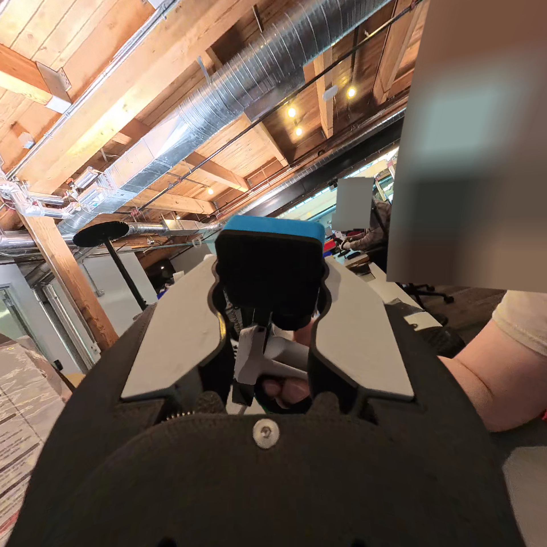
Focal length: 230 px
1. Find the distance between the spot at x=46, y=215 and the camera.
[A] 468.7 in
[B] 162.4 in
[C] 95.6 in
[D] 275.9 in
C
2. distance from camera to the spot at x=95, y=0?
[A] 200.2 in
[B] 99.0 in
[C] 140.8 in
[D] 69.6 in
D
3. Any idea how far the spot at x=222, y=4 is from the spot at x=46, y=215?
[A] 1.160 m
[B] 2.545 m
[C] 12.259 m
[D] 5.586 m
B
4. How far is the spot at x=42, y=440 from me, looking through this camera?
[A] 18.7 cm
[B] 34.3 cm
B
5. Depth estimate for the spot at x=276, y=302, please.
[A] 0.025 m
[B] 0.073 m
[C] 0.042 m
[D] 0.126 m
D
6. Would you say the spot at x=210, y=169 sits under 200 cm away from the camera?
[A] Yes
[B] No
B
